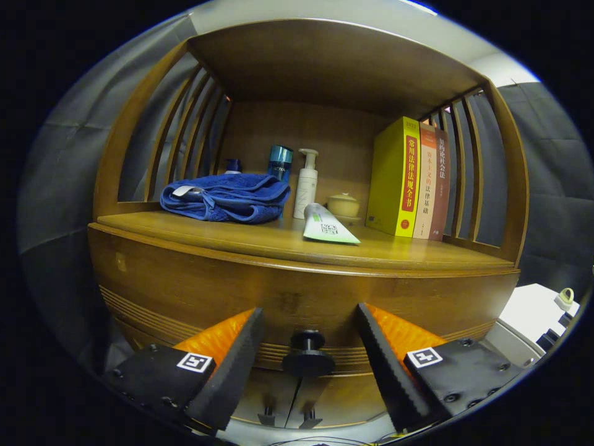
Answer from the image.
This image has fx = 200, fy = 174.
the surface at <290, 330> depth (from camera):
0.142 m
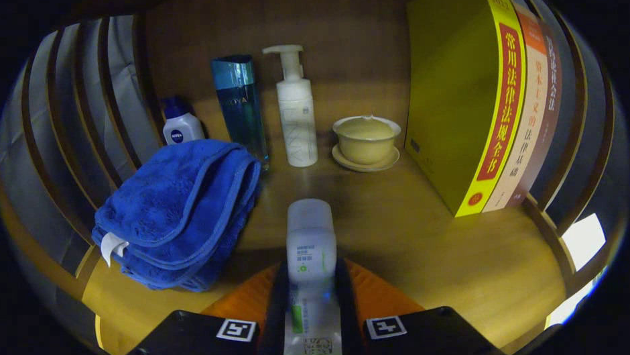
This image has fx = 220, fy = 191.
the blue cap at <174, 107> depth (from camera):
0.257 m
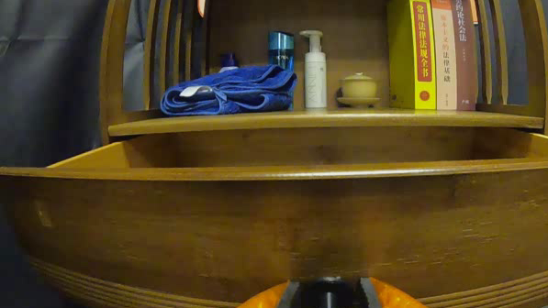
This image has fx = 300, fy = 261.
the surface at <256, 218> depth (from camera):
0.135 m
